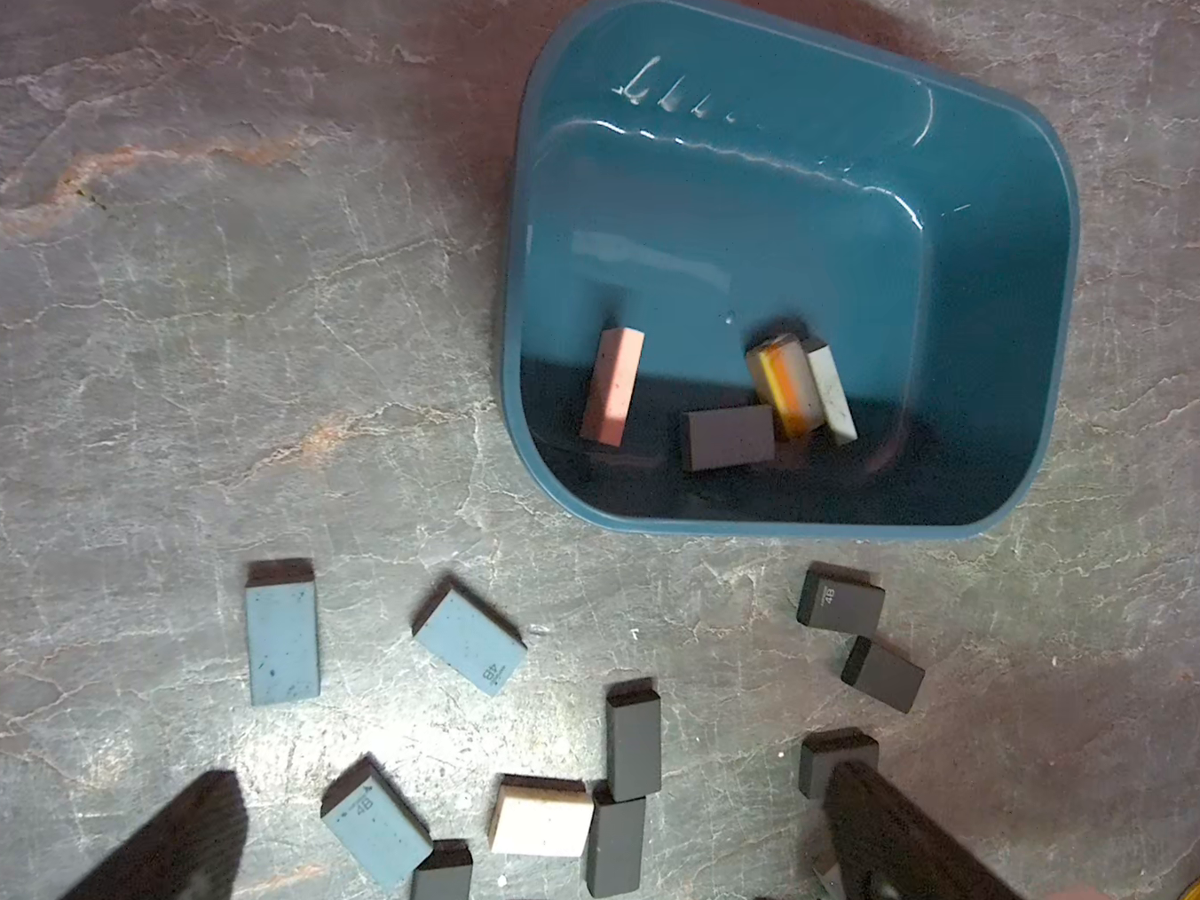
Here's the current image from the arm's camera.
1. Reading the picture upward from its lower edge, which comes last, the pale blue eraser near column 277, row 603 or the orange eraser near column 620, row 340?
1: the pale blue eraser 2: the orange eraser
2
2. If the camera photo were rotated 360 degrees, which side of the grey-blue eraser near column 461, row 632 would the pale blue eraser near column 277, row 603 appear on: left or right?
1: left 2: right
1
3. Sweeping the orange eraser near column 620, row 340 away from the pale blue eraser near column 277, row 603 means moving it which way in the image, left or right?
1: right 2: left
1
